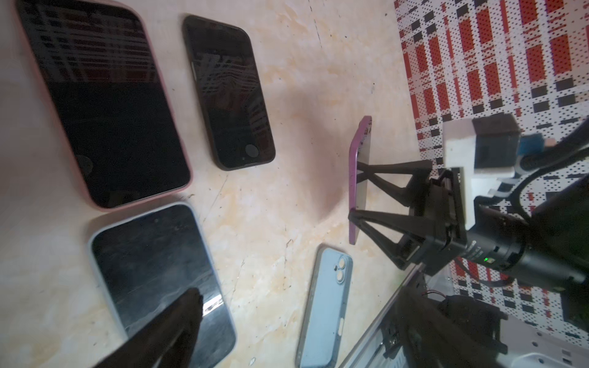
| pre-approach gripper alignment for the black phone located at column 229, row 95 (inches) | left 2.8, up 2.6 |
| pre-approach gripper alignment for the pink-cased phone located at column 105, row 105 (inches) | left 5.7, up 2.6 |
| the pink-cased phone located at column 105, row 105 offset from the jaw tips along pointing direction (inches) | 4.2 |
